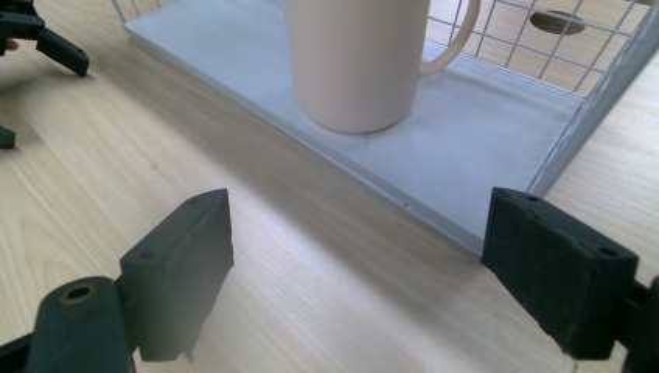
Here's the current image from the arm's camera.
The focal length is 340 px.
The straight-line distance between the spot at pixel (429, 223) and the mug at (358, 64) is 9.7 cm.
The spot at pixel (320, 187) lies at roughly 21.8 cm from the camera.
Between the spot at pixel (541, 36) and the spot at pixel (243, 297), the one closer to the camera is the spot at pixel (243, 297).
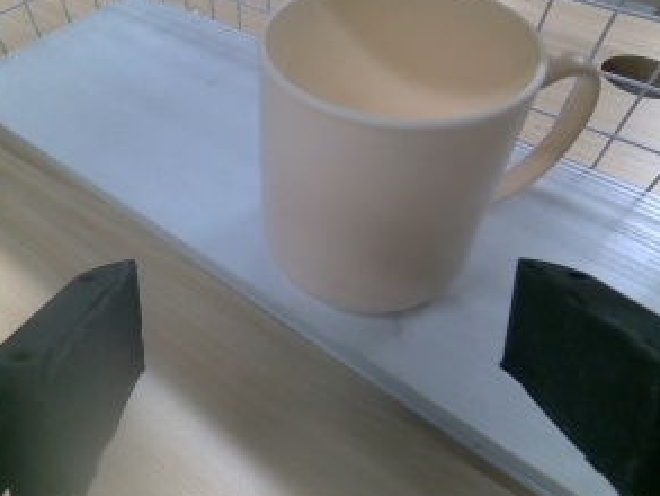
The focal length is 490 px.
The straight-line distance between the cream mug at (390, 156) and the spot at pixel (598, 246) is 13.8 cm.
The spot at pixel (627, 406) lies at roughly 7.5 cm from the camera.
Between the cream mug at (390, 156) and the spot at pixel (125, 102), the one closer to the camera is the cream mug at (390, 156).
